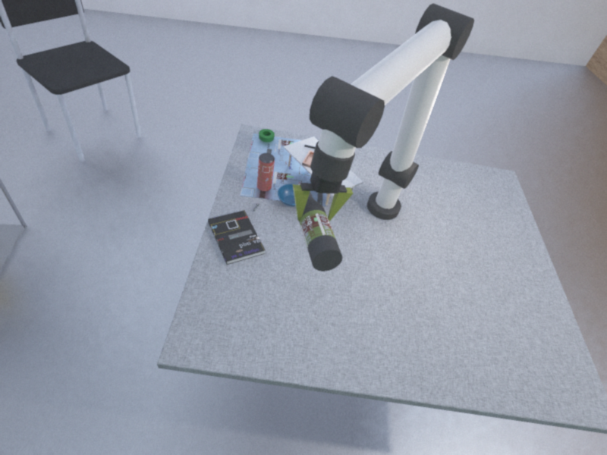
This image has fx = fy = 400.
The photo places the book at (236,236) at a depth of 1.23m.
The spot at (316,133) appears at a camera distance of 2.86m.
In this photo, of the bottle at (319,236) and the can at (265,171), the one closer to the camera is the bottle.
Of the two, the spot at (415,222) and the spot at (324,132), the farther is the spot at (415,222).
